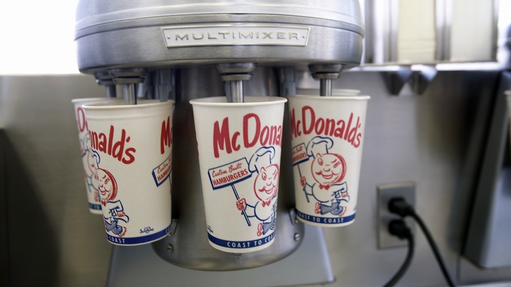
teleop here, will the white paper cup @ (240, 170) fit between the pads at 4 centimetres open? no
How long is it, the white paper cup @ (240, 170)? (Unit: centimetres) 14.0 centimetres
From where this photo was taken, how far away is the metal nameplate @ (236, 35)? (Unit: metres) 0.426 metres
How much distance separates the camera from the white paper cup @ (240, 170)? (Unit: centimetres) 43.8 centimetres
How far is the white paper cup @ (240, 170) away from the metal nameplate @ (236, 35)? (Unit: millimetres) 122 millimetres
